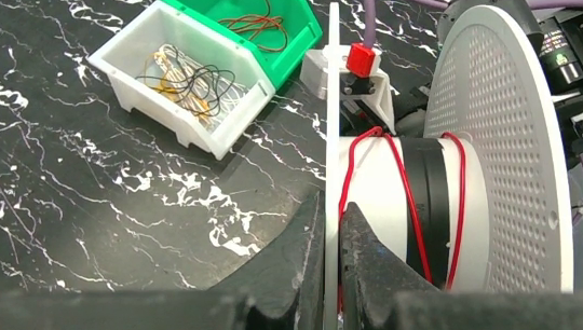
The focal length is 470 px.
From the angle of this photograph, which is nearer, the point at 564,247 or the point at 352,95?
the point at 564,247

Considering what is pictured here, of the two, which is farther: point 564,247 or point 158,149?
point 158,149

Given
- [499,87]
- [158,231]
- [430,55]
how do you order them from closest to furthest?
[499,87], [158,231], [430,55]

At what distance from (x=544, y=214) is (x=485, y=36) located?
0.271 ft

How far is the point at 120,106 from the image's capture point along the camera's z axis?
61.4 cm

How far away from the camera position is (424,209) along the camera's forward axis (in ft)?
0.558

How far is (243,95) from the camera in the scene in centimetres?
60.8

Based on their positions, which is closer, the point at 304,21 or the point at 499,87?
the point at 499,87

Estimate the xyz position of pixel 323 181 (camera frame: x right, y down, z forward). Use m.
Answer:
(0.042, 0.020, 0.587)

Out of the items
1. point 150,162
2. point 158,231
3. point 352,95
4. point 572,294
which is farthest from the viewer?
point 150,162

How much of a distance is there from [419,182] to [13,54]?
2.087ft

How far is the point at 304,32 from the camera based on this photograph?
2.074 feet

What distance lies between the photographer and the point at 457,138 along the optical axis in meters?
0.189

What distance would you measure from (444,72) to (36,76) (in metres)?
0.567

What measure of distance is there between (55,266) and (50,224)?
4.9 centimetres

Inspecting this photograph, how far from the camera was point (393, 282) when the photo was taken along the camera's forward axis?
0.081m

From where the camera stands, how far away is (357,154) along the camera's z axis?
17.5 centimetres

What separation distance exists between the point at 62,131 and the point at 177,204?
0.173 meters

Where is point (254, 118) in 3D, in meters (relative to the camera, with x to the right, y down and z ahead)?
(-0.044, -0.059, 0.588)

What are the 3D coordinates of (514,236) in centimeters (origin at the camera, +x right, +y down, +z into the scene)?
(7.3, 2.3, 14.5)

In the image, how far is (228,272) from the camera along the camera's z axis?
532 mm

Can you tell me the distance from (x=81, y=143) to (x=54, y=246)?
0.126 m

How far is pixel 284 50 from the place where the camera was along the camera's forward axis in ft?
2.023
